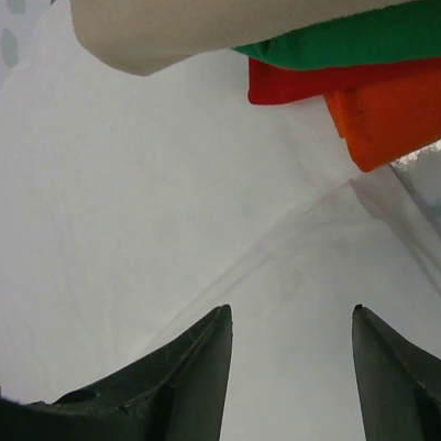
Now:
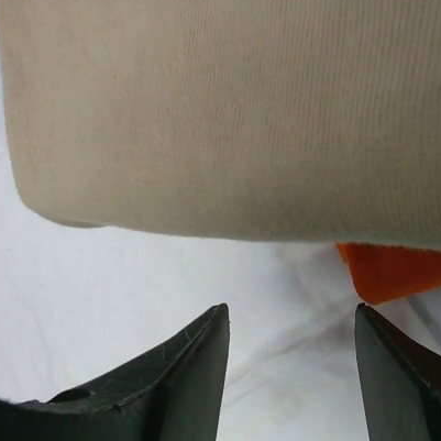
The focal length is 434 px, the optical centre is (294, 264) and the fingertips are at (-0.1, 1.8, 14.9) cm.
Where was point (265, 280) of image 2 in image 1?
[269, 163]
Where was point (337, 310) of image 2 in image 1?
[332, 186]
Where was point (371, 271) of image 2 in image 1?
[363, 133]
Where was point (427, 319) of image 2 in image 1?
[411, 190]
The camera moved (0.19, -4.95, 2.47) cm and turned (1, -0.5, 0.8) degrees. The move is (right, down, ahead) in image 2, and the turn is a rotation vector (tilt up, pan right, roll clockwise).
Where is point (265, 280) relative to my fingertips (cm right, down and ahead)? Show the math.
Same point in image 1: (269, 163)
Lens distortion: small
Without the rotation = (269, 163) rotated by (-1, 0.5, -0.8) degrees = (272, 171)
Parallax in y = 171 - 280 = -109 px
Pixels from centre = 171 - 264 = -93 px
Depth = (focal length * move down - pixels from centre * move ahead) / parallax = (434 * (-4.95) - (-93) * 2.47) / (-109) = (-2148.3 - (-229.71)) / (-109) = -1918.59 / (-109) = 17.6 cm
Right of the camera = (x - centre x) * depth / focal length = (265 - 294) * 17.6 / 434 = -1.2 cm
Down from the camera = (y - centre y) * depth / focal length = (280 - 264) * 17.6 / 434 = 0.6 cm
From the fingertips = (right, down, depth) - fingertips = (-1.2, 0.6, 17.6) - (-0.1, 1.8, 14.9) = (-1.1, -1.2, 2.7) cm
Between the fingers? no
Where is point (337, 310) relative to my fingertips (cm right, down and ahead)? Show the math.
Same point in image 1: (332, 186)
Lens distortion: small
Without the rotation = (332, 186) rotated by (-1, 0.5, -0.8) degrees = (335, 193)
Parallax in y = 193 - 310 = -117 px
Pixels from centre = 193 - 264 = -71 px
Depth = (focal length * move down - pixels from centre * move ahead) / parallax = (434 * (-4.95) - (-71) * 2.47) / (-117) = (-2148.3 - (-175.37)) / (-117) = -1972.93 / (-117) = 16.9 cm
Right of the camera = (x - centre x) * depth / focal length = (337 - 294) * 16.9 / 434 = 1.7 cm
Down from the camera = (y - centre y) * depth / focal length = (310 - 264) * 16.9 / 434 = 1.8 cm
From the fingertips = (right, down, depth) - fingertips = (1.7, 1.8, 16.9) - (-0.1, 1.8, 14.9) = (1.8, 0.0, 2.0) cm
Between the fingers? maybe
